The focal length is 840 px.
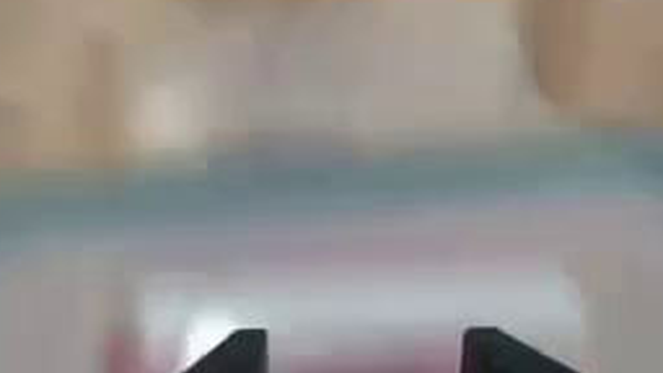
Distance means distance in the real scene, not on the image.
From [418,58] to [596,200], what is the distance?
7.1 centimetres

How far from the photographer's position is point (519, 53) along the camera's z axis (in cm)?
27.3

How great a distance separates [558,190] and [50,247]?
0.501 feet

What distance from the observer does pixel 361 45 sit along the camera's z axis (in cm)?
27.1

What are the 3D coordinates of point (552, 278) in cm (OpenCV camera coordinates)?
(6.4, 2.7, 24.7)

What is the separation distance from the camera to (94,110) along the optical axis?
25.9 centimetres

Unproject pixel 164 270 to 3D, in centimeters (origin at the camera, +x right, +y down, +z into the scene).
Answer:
(-4.9, 2.5, 24.3)

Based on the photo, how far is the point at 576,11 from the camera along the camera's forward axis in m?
0.279

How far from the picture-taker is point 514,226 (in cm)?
25.2

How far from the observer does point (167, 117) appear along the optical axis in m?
0.260

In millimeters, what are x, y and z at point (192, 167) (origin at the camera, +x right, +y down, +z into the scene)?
(-42, -6, 254)

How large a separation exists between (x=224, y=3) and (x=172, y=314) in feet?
0.338

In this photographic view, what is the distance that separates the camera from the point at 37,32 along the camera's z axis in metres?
0.268

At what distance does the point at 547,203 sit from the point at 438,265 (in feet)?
0.128

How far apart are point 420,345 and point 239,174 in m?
0.074

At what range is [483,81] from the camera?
26.9cm

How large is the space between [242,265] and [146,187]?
38 mm

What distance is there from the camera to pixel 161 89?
263mm
